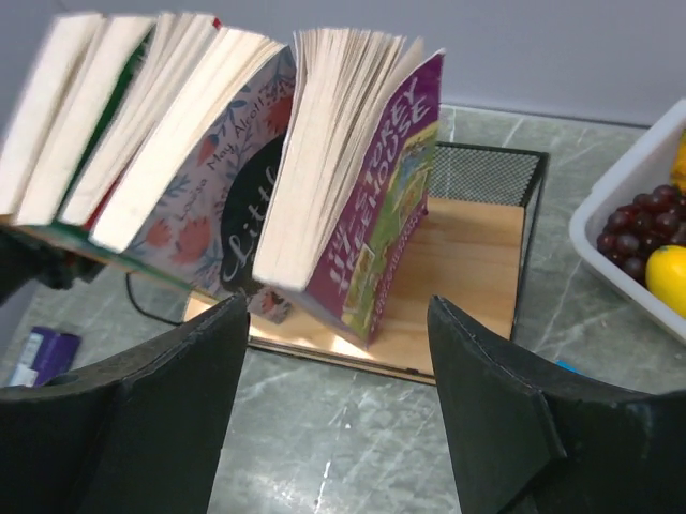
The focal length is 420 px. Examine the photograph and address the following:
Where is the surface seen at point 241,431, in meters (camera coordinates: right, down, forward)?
(-0.133, 0.214, 0.509)

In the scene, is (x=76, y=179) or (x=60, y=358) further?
(x=60, y=358)

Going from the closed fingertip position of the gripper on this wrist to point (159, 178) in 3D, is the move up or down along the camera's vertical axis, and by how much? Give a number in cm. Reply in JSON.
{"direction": "up", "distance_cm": 5.4}

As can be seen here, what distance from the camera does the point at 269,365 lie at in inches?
20.78

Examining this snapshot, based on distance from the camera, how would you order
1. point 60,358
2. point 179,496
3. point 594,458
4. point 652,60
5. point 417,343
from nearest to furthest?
point 594,458 < point 179,496 < point 417,343 < point 652,60 < point 60,358

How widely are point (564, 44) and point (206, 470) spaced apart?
541 mm

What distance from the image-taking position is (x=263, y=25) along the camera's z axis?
0.566 meters

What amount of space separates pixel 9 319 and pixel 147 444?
0.722m

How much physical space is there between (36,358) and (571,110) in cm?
78.2

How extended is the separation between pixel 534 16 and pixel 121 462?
528mm

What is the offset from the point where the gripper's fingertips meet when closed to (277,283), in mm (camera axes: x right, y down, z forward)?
(-24, -7, 16)

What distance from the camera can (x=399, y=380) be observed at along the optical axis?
493mm

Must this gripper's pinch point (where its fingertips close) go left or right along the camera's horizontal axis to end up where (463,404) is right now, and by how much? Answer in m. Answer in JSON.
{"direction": "right", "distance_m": 0.032}

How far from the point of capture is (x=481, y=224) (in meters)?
0.362

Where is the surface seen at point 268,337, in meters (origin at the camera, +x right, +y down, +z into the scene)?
(-0.072, 0.073, 0.367)

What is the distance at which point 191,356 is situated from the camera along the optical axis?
0.097m

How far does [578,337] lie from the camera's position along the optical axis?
0.472 m

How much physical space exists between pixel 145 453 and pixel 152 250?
0.141 metres

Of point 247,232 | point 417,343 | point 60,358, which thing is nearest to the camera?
point 247,232

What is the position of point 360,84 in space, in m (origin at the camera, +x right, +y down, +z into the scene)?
(0.004, -0.076, 0.188)

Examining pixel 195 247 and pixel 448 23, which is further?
pixel 448 23

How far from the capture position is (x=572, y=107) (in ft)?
1.814

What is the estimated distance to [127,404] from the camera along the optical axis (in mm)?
70

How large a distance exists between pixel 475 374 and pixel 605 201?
40.5 centimetres

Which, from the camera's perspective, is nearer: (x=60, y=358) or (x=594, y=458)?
(x=594, y=458)

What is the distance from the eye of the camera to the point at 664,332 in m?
0.458

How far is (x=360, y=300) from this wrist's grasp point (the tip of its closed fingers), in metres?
0.114
